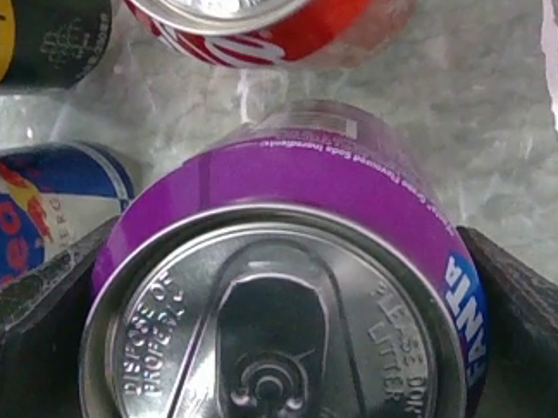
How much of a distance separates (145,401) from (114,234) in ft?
0.115

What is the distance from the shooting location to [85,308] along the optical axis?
113 mm

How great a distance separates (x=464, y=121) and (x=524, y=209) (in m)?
0.036

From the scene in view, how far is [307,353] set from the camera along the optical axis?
0.093 metres

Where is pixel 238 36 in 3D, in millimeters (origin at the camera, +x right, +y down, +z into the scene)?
(-8, -33, 127)

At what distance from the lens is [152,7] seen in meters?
0.130

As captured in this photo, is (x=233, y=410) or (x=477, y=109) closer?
(x=233, y=410)

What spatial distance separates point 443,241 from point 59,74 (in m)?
0.170

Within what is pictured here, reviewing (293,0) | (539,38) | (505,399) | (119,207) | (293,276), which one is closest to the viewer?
(505,399)

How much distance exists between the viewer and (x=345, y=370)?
0.310 ft

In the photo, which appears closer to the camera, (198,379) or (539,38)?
(198,379)

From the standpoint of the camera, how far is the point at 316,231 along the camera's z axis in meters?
0.093

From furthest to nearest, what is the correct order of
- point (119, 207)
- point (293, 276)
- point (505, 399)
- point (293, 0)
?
point (119, 207), point (293, 0), point (293, 276), point (505, 399)

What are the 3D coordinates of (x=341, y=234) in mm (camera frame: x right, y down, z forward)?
(9, 3, 94)

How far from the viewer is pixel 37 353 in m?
0.088

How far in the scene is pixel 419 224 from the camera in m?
0.098

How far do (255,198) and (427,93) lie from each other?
0.495 ft

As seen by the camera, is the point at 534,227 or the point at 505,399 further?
the point at 534,227

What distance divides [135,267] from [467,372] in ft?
0.156

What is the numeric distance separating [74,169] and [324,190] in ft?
0.499

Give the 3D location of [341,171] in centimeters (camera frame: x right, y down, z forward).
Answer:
(0.9, -0.6, 10.0)

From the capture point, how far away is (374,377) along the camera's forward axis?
95 millimetres

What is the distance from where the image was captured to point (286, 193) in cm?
9.7
